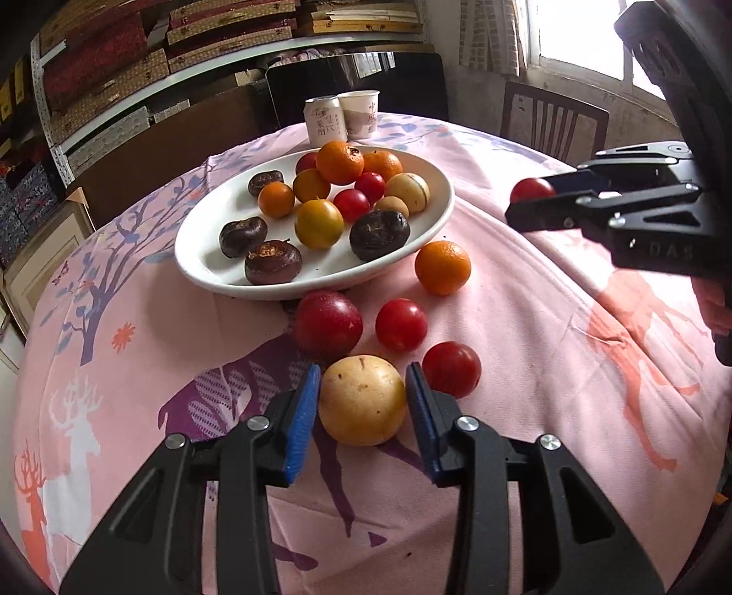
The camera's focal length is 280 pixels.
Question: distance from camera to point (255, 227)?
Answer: Looks like 22.3 cm.

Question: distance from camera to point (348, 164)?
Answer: Looks like 22.8 cm.

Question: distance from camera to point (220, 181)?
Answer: Looks like 38.8 cm.

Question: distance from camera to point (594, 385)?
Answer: Looks like 12.1 cm.

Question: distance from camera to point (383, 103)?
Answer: Looks like 109.9 cm.

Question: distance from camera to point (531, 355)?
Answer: Looks like 14.4 cm.

